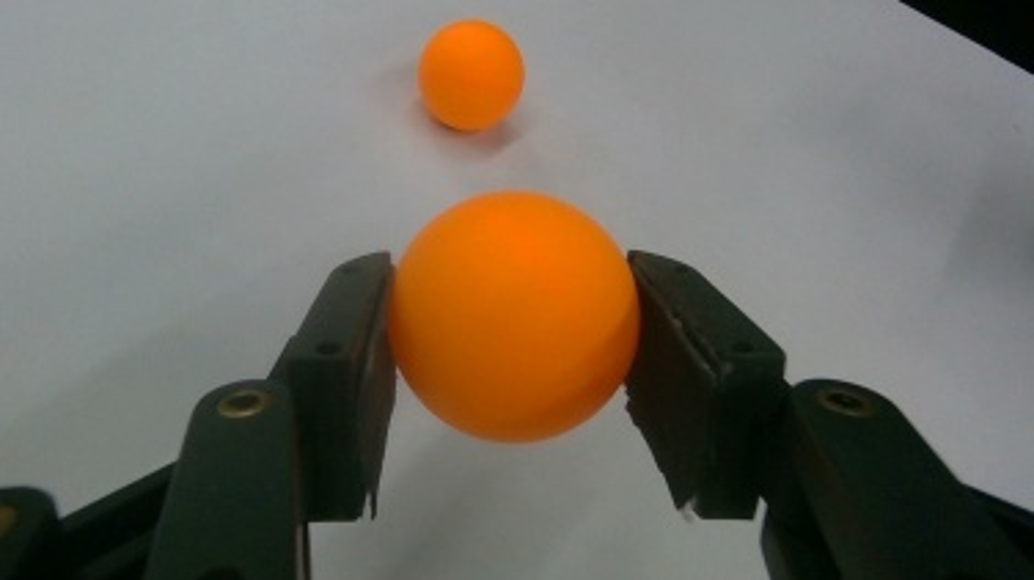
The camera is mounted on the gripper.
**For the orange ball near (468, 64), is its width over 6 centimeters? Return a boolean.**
false

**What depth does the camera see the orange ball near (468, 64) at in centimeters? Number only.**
21.0

